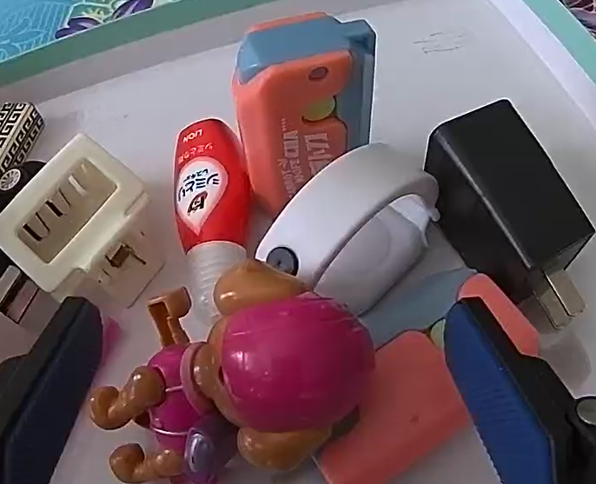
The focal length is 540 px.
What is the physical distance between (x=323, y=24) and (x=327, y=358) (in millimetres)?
88

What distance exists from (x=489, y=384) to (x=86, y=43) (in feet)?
0.724

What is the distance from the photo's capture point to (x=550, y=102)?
0.203m

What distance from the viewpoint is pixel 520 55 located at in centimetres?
21.9

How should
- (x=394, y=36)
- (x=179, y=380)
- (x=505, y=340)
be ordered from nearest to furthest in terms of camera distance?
(x=505, y=340) < (x=179, y=380) < (x=394, y=36)

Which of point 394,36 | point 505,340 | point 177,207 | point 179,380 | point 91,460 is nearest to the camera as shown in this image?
point 505,340

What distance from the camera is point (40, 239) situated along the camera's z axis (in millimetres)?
166

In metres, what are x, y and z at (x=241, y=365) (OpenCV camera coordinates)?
(-0.012, 0.026, 0.109)

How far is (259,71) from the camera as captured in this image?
0.132m

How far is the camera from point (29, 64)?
0.725 ft

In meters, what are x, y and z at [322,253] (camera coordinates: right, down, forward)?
(0.006, 0.003, 0.133)

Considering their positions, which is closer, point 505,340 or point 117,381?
point 505,340

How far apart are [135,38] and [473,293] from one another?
185mm

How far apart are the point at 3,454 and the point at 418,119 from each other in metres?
0.185

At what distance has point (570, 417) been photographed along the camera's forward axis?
75 millimetres

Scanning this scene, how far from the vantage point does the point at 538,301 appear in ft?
0.528

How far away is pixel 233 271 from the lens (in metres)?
0.125

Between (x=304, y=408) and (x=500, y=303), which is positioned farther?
(x=500, y=303)

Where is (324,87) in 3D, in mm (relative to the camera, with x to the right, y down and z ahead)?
(7, -41, 139)

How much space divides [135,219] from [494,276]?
0.117 metres

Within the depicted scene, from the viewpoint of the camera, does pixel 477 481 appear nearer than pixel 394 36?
Yes

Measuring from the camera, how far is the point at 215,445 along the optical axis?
0.411ft

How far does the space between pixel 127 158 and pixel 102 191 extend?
4.1cm
